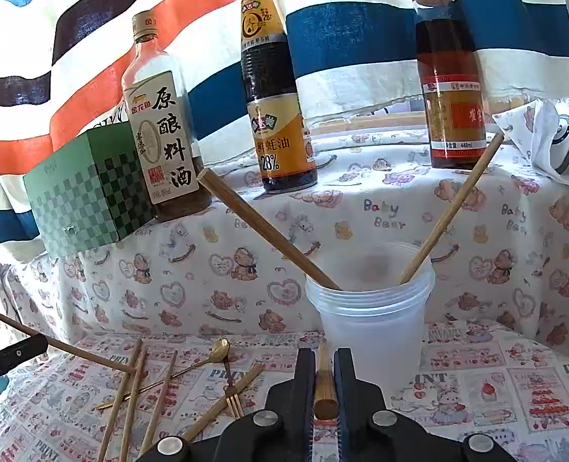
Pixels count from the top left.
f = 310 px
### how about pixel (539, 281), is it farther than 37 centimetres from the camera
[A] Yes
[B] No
[B] No

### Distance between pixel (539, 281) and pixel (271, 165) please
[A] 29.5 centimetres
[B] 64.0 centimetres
[A] 29.5 centimetres

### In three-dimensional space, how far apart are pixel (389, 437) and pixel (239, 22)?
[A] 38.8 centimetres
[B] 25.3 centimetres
[A] 38.8 centimetres

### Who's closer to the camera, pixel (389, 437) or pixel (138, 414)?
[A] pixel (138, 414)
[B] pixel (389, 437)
[B] pixel (389, 437)

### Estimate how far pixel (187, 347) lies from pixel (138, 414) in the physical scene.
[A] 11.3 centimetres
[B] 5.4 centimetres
[A] 11.3 centimetres

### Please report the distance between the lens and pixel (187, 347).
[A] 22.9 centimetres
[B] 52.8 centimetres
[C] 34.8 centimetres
[C] 34.8 centimetres

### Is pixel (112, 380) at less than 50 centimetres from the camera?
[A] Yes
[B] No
[A] Yes

